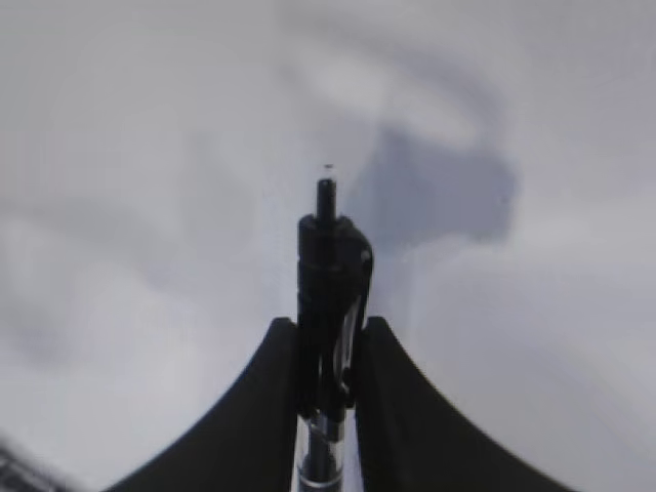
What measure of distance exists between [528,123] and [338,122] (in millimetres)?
47

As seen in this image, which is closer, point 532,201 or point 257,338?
point 532,201

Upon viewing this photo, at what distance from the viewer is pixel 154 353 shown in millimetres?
159

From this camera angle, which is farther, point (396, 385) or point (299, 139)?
point (299, 139)

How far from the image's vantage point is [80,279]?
0.499ft

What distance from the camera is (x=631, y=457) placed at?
0.515 ft

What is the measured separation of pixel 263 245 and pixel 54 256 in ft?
0.208

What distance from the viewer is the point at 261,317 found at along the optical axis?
0.496 feet

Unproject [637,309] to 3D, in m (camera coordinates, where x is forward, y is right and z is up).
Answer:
(0.140, 0.084, -0.023)

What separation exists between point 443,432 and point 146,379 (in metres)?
0.120

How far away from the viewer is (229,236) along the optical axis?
14.3 centimetres

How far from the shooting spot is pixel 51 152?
0.138m

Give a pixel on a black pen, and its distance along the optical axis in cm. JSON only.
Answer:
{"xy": [330, 261], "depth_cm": 10.0}

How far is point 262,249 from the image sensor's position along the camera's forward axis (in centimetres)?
14.3

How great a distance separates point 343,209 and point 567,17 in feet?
0.227

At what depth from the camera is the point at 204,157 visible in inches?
5.30

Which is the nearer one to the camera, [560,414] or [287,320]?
[287,320]

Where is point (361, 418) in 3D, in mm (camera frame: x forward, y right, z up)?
(104, 6, -40)
